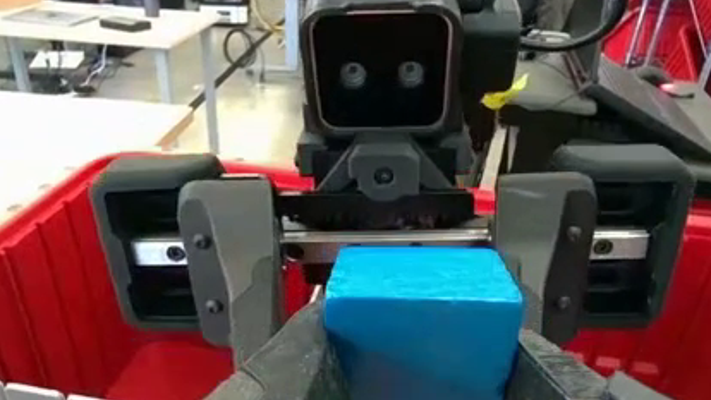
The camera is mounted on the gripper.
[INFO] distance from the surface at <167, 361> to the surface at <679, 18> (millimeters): 2190
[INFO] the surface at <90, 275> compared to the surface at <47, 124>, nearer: surface at <90, 275>
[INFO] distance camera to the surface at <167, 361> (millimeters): 508
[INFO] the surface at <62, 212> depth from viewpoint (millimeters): 399
